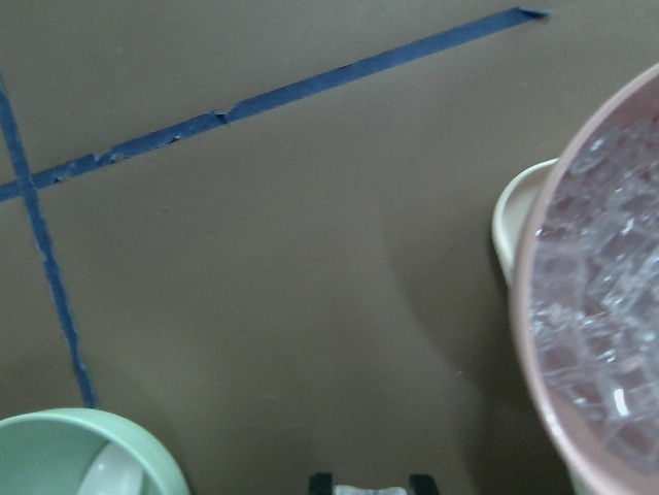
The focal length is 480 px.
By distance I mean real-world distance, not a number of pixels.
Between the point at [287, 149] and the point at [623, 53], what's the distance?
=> About 19.3 cm
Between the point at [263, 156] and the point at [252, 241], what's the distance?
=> About 5.1 cm
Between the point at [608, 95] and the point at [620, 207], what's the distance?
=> About 9.1 cm
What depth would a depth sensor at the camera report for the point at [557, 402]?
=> About 21.3 cm
